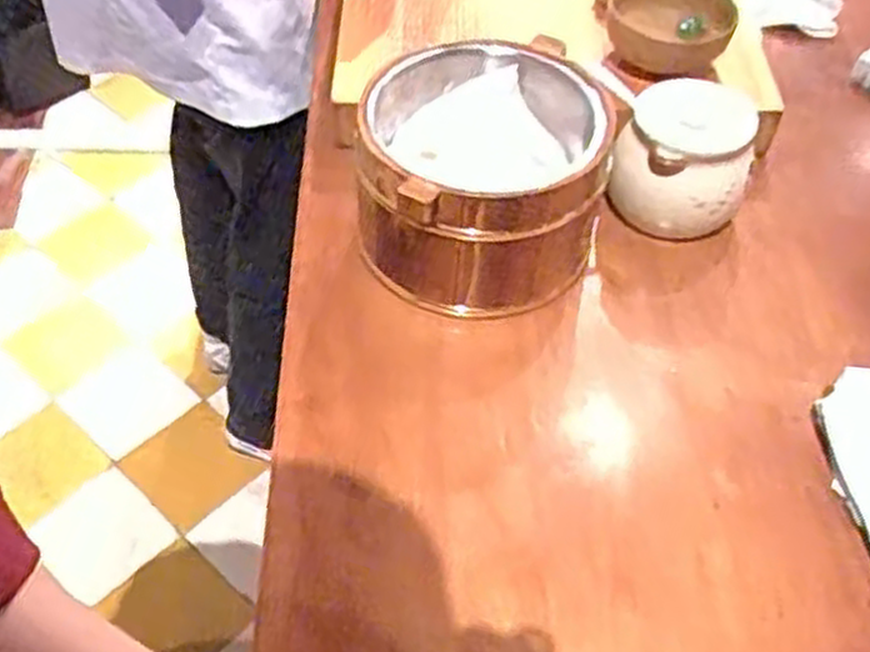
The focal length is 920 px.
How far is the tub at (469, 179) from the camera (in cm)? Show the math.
Edges: (485, 40), (485, 318)
True span ≈ 22.4 cm
Span in the image = 318 − 40 = 278 px
Depth = focal length × true span / span in the image = 920 × 22.4 / 278 = 74.1 cm
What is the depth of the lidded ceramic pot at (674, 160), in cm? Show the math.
Edges: (683, 78), (683, 240)
True span ≈ 13.7 cm
Span in the image = 240 − 78 = 162 px
Depth = focal length × true span / span in the image = 920 × 13.7 / 162 = 77.8 cm
